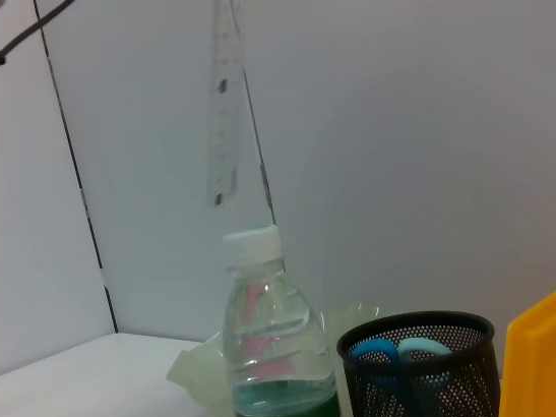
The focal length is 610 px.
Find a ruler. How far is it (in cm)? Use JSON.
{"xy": [228, 102], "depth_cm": 65.7}
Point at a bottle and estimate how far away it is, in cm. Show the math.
Pixel: (282, 408)
Opposite edges: (228, 372), (330, 353)
Span in the image = sqrt((330 - 228)^2 + (372 - 353)^2) = 104 px
Real span ≈ 5.7 cm
Distance = focal length * real span / span in the image = 610 * 5.7 / 104 = 33.4 cm
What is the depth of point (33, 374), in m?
0.827
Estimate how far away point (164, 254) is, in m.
0.820
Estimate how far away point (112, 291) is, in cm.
95.1
